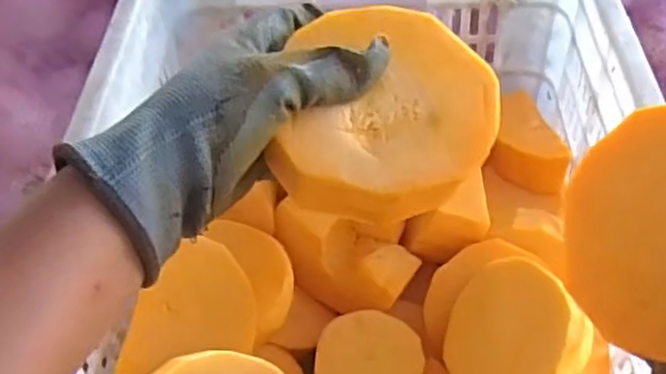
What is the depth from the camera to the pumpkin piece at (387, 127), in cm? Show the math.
Edge pixels: (273, 139), (496, 138)
Real span across the line of sight ≈ 11.1 cm
Span in pixels = √((496 − 273)² + (139 − 138)²) = 223 px
Focal length ≈ 720 px
Distance from the camera = focal length × real span / span in pixels = 720 × 11.1 / 223 = 35.8 cm
